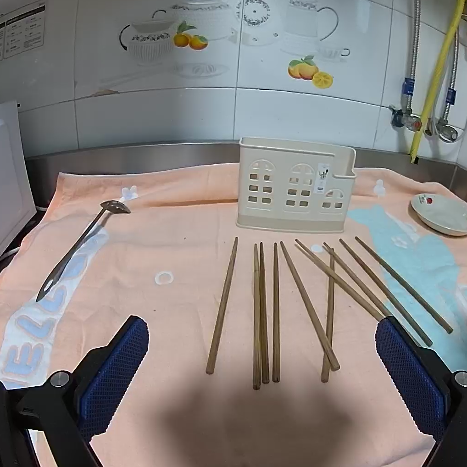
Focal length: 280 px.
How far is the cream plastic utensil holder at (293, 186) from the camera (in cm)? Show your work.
Physical size ≈ 18.8 cm
Opposite edges: (238, 182), (352, 190)
Apparent size = √((352 − 238)² + (190 − 182)²) = 114 px
Distance from the camera = focal length × physical size / apparent size = 280 × 18.8 / 114 = 46.2 cm
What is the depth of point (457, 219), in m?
0.564
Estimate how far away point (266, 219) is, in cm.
47.2
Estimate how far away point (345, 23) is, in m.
0.441
